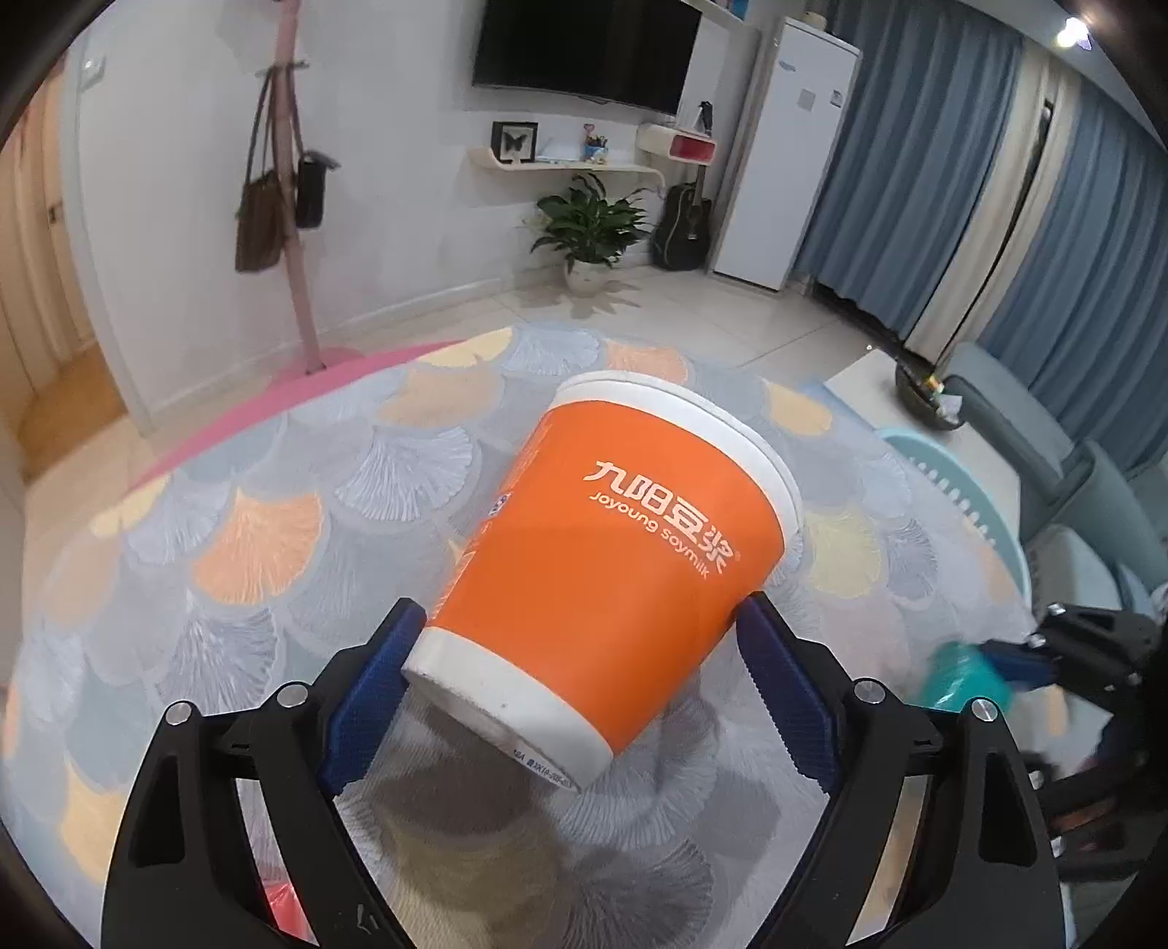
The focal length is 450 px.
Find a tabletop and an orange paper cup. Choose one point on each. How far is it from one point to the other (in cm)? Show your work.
Tabletop: at (241, 511), depth ≈ 13.5 cm
Orange paper cup: at (605, 576), depth ≈ 9.2 cm
Difference across the image ≈ 13.5 cm
Depth difference = 13.5 − 9.2 = 4.3 cm
Straight-line distance = √(difference across the image² + depth difference²) = √(13.5² + 4.3²) = 14.2 cm
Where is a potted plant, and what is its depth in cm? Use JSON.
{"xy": [588, 226], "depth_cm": 158.2}
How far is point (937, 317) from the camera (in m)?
1.804
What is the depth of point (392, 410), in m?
0.180
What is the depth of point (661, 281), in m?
2.127
